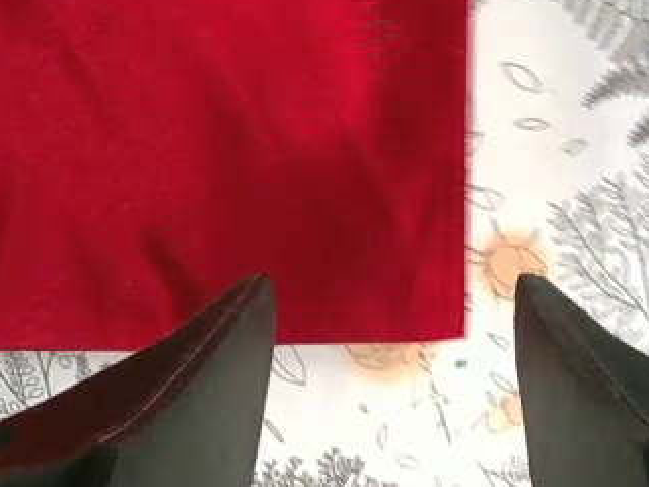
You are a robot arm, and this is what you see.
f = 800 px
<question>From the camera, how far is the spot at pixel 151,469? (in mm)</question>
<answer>Around 81 mm.</answer>
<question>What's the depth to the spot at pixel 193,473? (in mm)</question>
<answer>The spot at pixel 193,473 sits about 96 mm away.</answer>
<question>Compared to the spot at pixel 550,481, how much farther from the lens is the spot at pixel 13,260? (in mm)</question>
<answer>The gap is 83 mm.</answer>
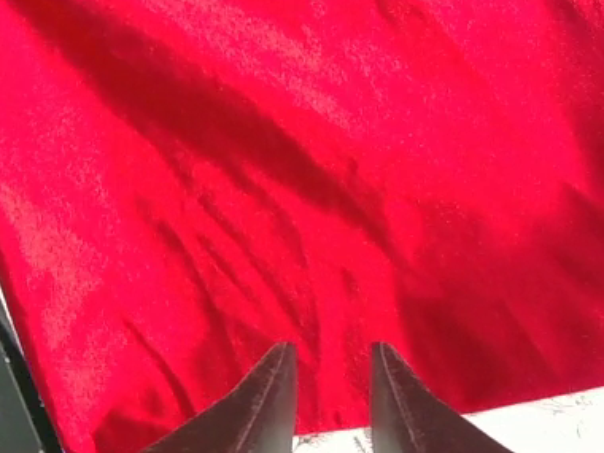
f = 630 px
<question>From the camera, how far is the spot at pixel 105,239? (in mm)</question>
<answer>Around 235 mm.</answer>
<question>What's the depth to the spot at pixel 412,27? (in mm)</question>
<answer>The spot at pixel 412,27 sits about 191 mm away.</answer>
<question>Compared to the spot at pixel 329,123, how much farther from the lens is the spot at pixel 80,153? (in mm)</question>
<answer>The gap is 32 mm.</answer>
